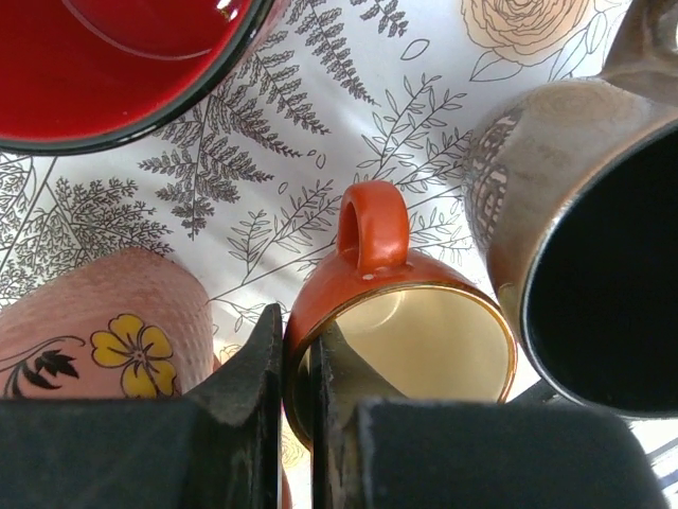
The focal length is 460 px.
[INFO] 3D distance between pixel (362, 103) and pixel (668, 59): 0.08 meters
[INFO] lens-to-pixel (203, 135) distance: 0.16 meters
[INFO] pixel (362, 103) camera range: 0.15 meters
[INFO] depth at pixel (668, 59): 0.09 meters
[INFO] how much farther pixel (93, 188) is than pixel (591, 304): 0.03 meters
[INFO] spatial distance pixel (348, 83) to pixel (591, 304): 0.10 meters
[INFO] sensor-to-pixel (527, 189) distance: 0.09 meters
